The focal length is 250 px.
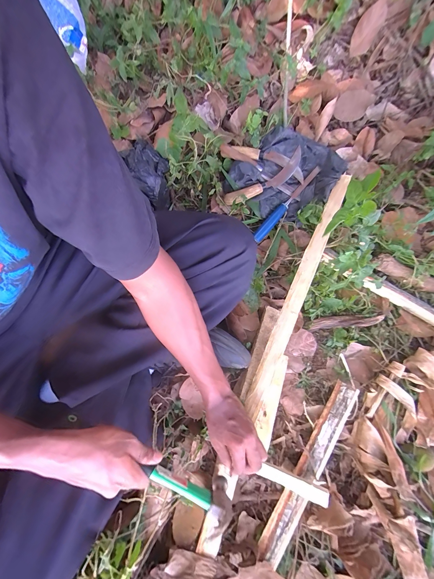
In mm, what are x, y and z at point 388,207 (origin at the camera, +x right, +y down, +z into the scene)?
(404, -194, 593)

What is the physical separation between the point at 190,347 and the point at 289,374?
10.81 inches

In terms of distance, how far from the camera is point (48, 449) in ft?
0.90

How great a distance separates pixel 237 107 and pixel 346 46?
0.921 feet

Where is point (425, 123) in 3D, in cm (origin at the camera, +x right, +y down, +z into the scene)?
(52.9, -42.1, 63.7)

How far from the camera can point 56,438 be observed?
0.28m

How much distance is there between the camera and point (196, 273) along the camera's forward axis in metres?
0.38

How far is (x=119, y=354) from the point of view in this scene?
16.66 inches

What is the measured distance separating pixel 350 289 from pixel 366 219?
189mm

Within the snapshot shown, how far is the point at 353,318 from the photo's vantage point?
0.55m

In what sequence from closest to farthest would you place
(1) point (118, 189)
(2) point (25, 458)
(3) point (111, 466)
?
1. (1) point (118, 189)
2. (2) point (25, 458)
3. (3) point (111, 466)

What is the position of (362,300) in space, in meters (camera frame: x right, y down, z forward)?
(0.322, 0.025, 0.555)

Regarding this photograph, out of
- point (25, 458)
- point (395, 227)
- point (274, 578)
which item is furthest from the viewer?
point (395, 227)

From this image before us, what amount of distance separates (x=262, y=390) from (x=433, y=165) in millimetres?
661

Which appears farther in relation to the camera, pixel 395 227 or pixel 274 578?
pixel 395 227

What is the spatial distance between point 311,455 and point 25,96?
61.5 centimetres

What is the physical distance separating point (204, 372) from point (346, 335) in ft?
1.15

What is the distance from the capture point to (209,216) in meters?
0.39

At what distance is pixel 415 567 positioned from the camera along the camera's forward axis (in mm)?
411

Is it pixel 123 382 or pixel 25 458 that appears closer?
pixel 25 458

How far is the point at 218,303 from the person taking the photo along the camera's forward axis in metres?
0.42

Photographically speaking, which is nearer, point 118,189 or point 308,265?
point 118,189

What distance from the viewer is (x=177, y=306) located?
33.8 cm
